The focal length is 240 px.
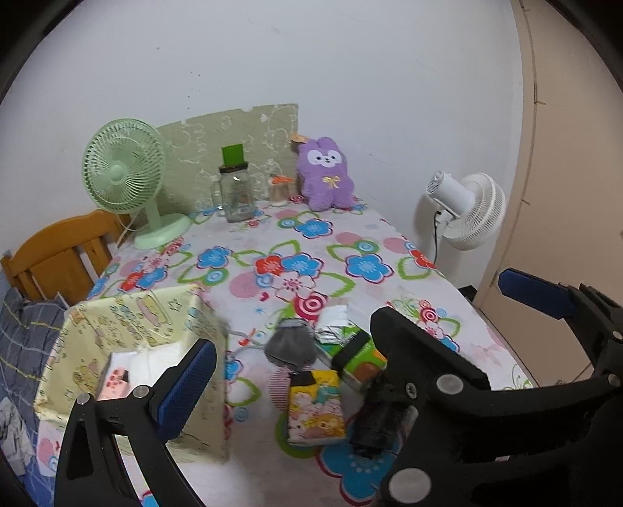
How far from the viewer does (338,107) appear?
0.57m

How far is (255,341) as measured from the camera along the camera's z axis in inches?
11.09

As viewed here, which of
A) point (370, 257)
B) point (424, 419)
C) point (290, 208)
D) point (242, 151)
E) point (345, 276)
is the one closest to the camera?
point (424, 419)

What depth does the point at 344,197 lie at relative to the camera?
587mm

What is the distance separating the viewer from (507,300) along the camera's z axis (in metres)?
1.00

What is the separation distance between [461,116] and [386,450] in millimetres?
1024

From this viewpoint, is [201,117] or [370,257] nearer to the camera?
[370,257]

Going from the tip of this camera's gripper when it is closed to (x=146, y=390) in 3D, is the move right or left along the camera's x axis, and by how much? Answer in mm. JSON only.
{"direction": "left", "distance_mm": 60}

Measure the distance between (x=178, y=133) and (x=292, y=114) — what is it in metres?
0.32

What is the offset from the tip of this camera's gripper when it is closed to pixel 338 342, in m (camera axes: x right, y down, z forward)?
(0.026, 0.037, 0.110)

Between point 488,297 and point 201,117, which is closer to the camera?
point 201,117

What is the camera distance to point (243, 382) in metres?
0.24

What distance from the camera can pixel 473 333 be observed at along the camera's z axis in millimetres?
270

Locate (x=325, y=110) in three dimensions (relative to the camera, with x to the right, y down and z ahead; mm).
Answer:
(32, -465, 573)

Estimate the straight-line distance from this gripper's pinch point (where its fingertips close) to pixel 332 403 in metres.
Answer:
0.10

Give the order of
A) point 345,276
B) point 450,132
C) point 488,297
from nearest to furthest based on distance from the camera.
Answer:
point 345,276
point 450,132
point 488,297

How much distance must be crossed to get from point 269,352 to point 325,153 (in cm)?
53.3

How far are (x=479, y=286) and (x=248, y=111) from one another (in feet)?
4.78

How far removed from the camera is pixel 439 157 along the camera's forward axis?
0.73 m

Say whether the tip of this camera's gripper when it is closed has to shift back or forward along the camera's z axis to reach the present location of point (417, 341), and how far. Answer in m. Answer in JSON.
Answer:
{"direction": "back", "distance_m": 0.061}

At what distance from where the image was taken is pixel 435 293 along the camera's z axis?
338 millimetres

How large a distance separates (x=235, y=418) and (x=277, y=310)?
6.24 inches

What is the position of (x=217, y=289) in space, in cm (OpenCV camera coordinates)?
(-15.5, 2.6, 36.3)

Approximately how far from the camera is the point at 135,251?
48.3 cm

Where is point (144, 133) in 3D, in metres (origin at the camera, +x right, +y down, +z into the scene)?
(-0.334, -0.276, 0.324)

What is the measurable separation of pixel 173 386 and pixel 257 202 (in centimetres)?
65.8

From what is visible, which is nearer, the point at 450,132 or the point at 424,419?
the point at 424,419
